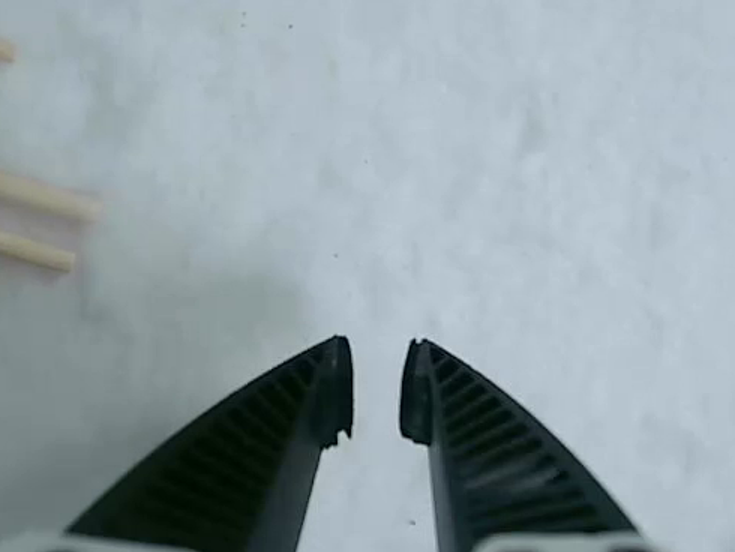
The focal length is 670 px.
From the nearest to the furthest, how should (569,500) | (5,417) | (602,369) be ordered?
(569,500), (5,417), (602,369)

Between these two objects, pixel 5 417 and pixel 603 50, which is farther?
pixel 603 50

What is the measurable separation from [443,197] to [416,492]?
0.068 m

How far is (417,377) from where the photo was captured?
11.7 centimetres

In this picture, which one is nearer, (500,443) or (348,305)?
(500,443)

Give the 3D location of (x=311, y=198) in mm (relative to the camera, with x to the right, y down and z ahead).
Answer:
(-13, -18, 153)

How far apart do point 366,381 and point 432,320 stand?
22 millimetres

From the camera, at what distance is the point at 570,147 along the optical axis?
17.9cm

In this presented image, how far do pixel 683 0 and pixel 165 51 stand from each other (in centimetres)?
15.4

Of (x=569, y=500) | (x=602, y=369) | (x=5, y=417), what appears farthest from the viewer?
(x=602, y=369)

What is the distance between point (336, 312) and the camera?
0.494 ft

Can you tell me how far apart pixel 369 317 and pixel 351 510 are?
1.61 inches

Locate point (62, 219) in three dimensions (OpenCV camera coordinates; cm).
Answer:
(-6.0, -1.1, 13.6)

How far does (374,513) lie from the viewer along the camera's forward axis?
0.478 feet

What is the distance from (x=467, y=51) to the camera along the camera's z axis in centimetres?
17.3

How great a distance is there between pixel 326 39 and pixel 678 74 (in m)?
0.107

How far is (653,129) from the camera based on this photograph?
189 millimetres

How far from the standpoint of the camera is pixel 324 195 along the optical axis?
0.506 feet

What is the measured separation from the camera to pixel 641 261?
180 mm

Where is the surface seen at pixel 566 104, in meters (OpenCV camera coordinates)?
(0.054, -0.047, 0.181)

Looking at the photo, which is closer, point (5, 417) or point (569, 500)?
point (569, 500)

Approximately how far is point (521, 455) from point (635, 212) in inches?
4.23

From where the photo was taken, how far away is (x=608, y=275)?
175mm
